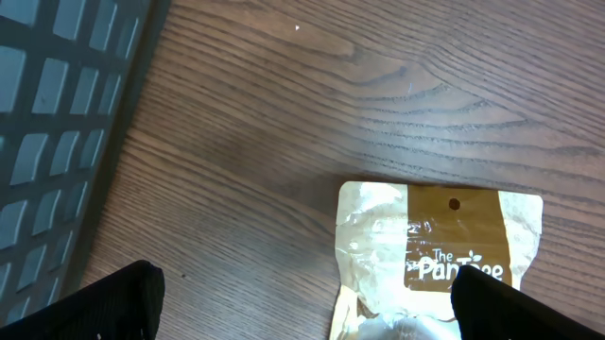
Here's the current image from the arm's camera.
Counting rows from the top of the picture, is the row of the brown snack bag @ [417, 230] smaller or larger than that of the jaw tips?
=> smaller
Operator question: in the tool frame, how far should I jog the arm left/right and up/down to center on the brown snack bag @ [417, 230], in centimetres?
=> right 7 cm, down 4 cm
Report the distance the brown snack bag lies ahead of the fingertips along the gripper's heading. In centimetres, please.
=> 8 cm
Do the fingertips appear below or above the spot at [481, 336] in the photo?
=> above
